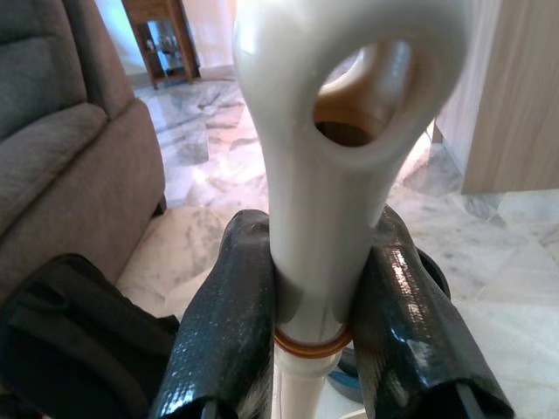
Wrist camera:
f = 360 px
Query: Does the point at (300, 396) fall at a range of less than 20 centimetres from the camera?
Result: Yes
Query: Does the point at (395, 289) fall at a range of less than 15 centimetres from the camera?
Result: Yes
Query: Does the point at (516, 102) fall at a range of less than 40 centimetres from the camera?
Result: No
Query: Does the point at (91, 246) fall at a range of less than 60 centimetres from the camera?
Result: No
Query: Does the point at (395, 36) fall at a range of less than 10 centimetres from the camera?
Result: Yes
